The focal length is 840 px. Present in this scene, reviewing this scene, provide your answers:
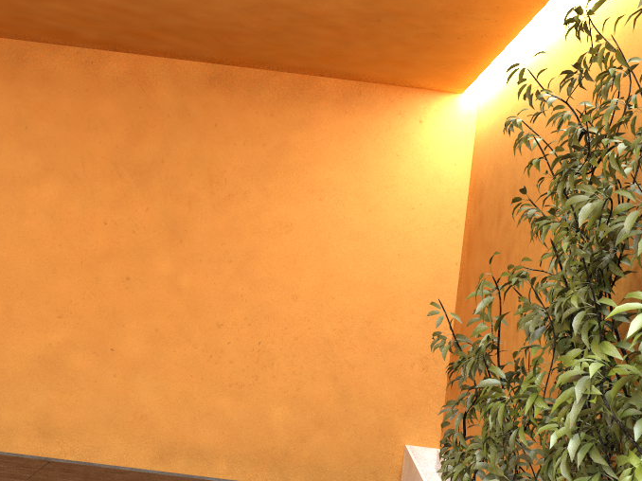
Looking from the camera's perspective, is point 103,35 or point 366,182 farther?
point 366,182

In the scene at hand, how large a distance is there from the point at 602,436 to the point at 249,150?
4.26m

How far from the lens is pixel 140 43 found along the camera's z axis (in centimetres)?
579

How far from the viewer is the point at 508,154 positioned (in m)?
4.98

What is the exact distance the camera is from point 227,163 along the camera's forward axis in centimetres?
616

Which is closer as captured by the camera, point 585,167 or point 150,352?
point 585,167

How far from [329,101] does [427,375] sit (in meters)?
2.13

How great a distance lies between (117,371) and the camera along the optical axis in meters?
6.12

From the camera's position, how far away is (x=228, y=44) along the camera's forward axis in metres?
5.52

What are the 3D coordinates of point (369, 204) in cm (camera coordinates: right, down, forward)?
(36, -26, 617)

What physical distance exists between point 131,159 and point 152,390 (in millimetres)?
1695

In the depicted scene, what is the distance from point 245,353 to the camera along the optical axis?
242 inches

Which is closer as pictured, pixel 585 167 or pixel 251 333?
pixel 585 167

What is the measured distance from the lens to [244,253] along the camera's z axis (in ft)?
20.2

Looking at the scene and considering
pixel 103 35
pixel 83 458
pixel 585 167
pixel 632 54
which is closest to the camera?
pixel 585 167

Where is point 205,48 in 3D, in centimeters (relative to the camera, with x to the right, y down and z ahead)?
(-79, -132, 573)

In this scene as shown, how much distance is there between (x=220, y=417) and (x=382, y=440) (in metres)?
1.19

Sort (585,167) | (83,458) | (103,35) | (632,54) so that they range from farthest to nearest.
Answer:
(83,458)
(103,35)
(632,54)
(585,167)

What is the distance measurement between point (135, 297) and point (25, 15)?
2097 millimetres

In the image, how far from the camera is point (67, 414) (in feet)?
20.1

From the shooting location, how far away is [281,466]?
6.13 metres

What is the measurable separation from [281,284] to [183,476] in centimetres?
154

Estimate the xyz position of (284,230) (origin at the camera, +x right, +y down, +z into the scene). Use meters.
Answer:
(-0.27, -0.07, 6.16)
